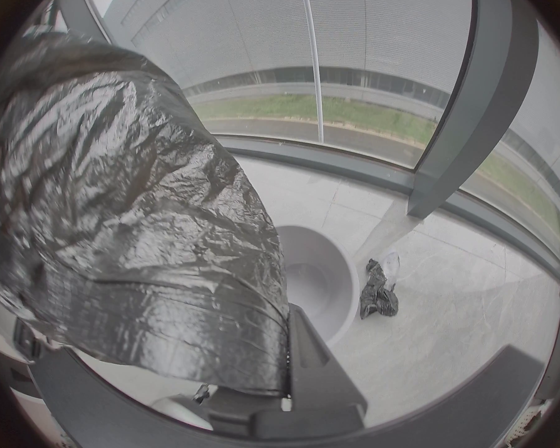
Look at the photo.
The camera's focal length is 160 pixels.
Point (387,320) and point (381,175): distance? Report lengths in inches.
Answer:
18.1 inches
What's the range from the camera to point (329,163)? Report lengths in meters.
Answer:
0.558 meters
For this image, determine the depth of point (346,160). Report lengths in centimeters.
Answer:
54.4 centimeters
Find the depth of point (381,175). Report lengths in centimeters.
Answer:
48.9 centimeters
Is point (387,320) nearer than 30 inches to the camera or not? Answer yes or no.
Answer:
yes
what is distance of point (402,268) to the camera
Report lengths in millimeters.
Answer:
406 millimeters
